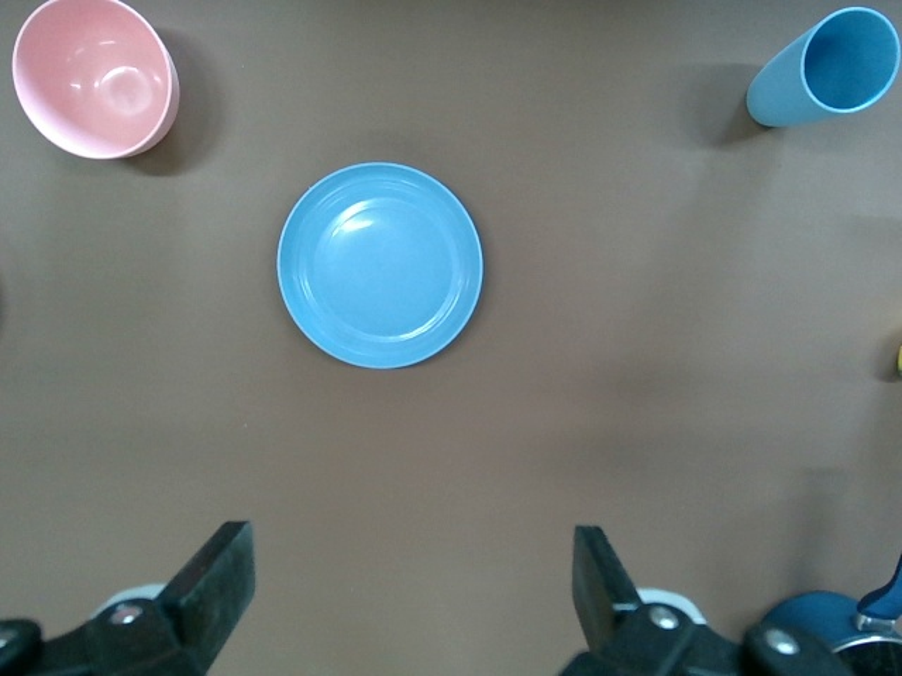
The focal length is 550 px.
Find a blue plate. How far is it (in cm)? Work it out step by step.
Position in the image: (381, 252)
Edges: (278, 266), (482, 266)
Span in the image = 482 - 278 = 204 px
Actual span ≈ 20.0 cm
Depth = focal length × actual span / span in the image = 550 × 20.0 / 204 = 53.9 cm
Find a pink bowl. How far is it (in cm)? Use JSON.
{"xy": [95, 80], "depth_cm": 51.1}
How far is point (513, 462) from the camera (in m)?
0.584
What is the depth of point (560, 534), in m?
0.597
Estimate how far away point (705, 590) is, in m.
0.609
